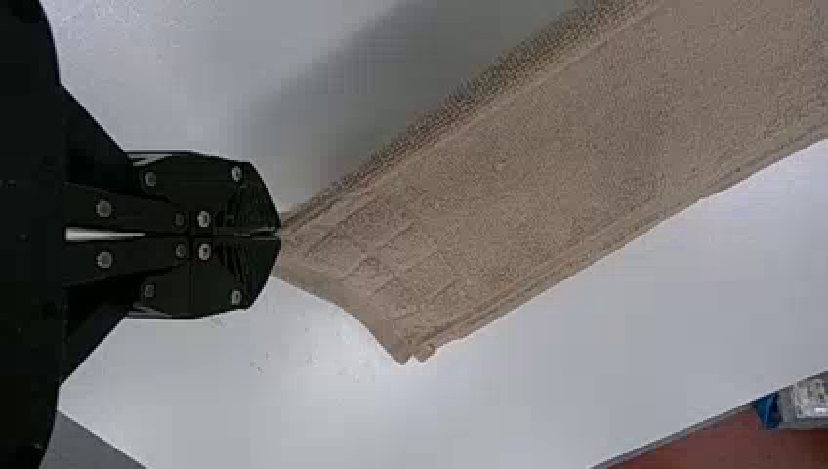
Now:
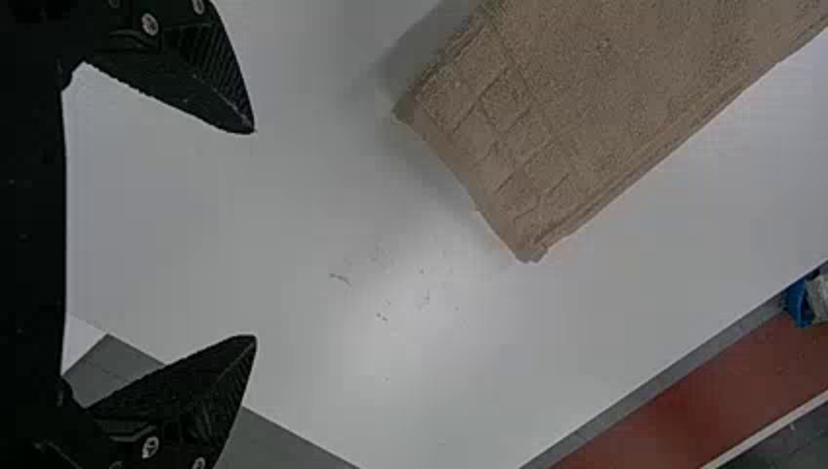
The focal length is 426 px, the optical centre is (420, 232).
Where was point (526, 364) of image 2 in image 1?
[417, 443]
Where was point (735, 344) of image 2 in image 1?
[697, 432]
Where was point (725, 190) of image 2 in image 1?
[658, 306]
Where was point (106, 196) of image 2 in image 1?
out of view
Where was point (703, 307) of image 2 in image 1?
[623, 420]
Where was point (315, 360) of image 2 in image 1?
[178, 398]
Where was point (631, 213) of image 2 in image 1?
[550, 312]
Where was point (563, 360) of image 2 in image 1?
[459, 446]
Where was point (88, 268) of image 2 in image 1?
out of view
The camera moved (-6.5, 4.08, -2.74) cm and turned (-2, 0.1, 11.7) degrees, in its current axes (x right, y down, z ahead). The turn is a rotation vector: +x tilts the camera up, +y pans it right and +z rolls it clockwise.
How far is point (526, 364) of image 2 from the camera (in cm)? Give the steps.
Same point in image 1: (417, 443)
Lens distortion: small
With the camera's turn undone = (417, 443) rotated by (2, -0.1, -11.7) degrees = (457, 421)
Parallax in x = 457 - 526 = -69 px
Pixels from centre = 457 - 420 = 37 px
Depth = (focal length * move right - pixels from centre * move ahead) / parallax = (426 * (-6.5) - 37 * (-2.74)) / (-69) = (-2769 - (-101.38)) / (-69) = -2667.62 / (-69) = 38.7 cm
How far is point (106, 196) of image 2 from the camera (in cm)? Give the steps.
Same point in image 1: out of view, so can't triangulate
Depth ~ 24.4 cm
